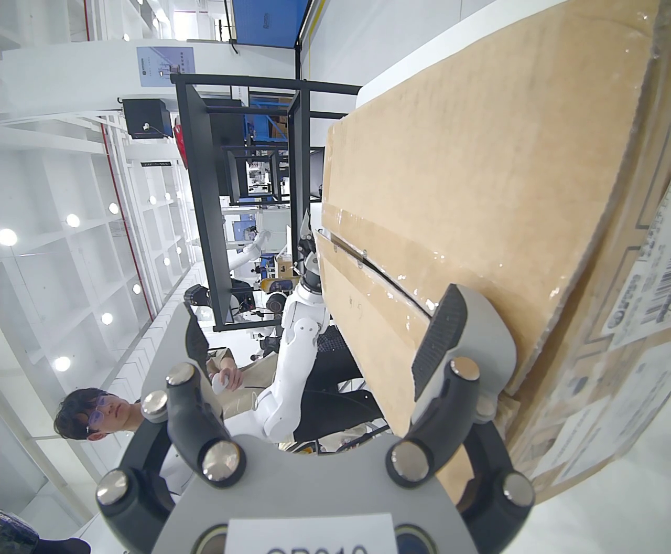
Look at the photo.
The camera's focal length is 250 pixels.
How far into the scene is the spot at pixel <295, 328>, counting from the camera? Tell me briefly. Somewhere near 1.8 ft.
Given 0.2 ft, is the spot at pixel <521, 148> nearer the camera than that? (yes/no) No
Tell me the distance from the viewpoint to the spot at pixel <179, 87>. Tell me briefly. It's roughly 2.0 ft from the lens.
